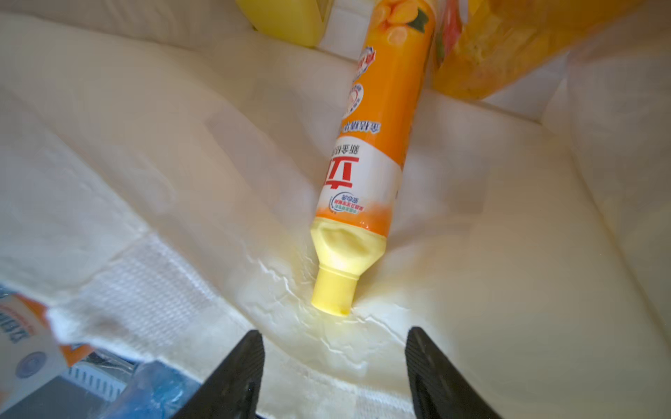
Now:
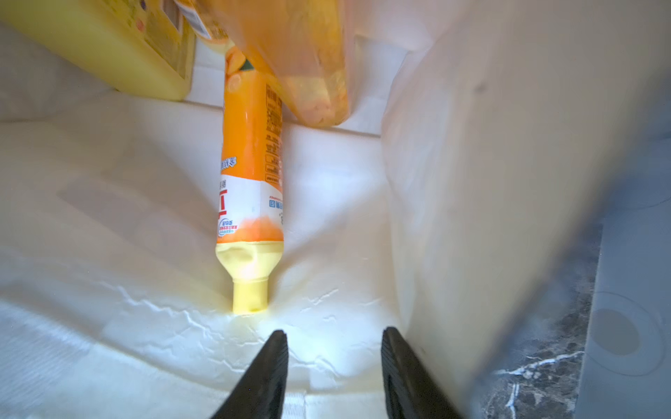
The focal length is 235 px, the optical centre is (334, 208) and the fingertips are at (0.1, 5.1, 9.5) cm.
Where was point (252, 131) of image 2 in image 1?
[399, 95]
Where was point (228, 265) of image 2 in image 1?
[326, 248]
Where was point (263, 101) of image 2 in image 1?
[421, 61]
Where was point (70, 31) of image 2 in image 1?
out of view
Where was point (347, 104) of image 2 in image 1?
[516, 73]
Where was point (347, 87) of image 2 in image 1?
[534, 49]
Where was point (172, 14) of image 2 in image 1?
out of view
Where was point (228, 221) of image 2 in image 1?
[352, 197]
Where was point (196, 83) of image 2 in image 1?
[331, 28]
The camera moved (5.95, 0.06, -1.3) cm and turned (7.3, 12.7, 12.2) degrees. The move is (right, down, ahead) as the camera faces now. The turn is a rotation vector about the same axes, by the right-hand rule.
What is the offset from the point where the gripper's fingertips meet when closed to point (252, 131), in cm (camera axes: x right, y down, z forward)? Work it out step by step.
Match in image 1: (399, 95)
Lens distortion: small
With the camera's turn undone = (399, 95) rotated by (-7.3, -12.7, -12.2) degrees = (324, 127)
Shift in x = 324 - 252 = 72 px
Pixels from centre = 324 - 334 = -10 px
Depth = (focal length · move right - pixels from centre · move ahead) / shift = (235 · 5.95 - (-10) · (-1.3)) / 72 = (1398.25 - 13) / 72 = 1385.25 / 72 = 19.2 cm
Right of the camera ≈ -6.8 cm
Down from the camera ≈ -5.9 cm
Offset = (right, down, depth) - fingertips = (-6.8, -5.9, 19.2) - (0.1, 5.1, 9.5) = (-6.9, -11.0, 9.7) cm
Between the fingers? no
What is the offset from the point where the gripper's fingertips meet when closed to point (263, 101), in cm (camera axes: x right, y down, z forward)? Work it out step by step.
Match in image 1: (421, 61)
Lens distortion: small
With the camera's turn undone = (421, 61) rotated by (-7.3, -12.7, -12.2) degrees = (336, 96)
Shift in x = 336 - 263 = 73 px
Pixels from centre = 336 - 334 = 2 px
Depth = (focal length · move right - pixels from centre · move ahead) / shift = (235 · 5.95 - 2 · (-1.3)) / 73 = (1398.25 - (-2.6)) / 73 = 1400.85 / 73 = 19.2 cm
Right of the camera ≈ -5.8 cm
Down from the camera ≈ -8.1 cm
Offset = (right, down, depth) - fingertips = (-5.8, -8.1, 19.2) - (0.1, 5.1, 9.5) = (-5.9, -13.2, 9.7) cm
Between the fingers? no
